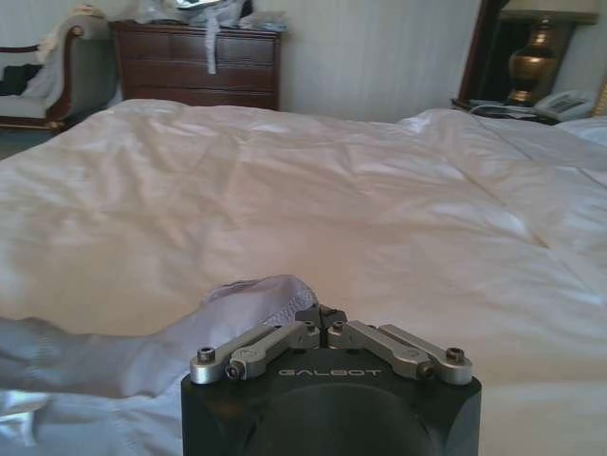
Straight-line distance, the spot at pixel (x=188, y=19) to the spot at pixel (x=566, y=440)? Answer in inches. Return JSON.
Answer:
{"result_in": 116.8}
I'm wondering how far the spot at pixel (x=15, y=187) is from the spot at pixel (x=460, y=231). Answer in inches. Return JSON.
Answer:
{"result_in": 30.4}
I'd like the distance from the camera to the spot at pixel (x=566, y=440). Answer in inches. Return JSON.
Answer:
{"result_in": 11.7}
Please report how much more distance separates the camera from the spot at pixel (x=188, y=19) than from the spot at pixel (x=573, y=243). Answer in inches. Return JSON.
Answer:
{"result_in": 79.2}
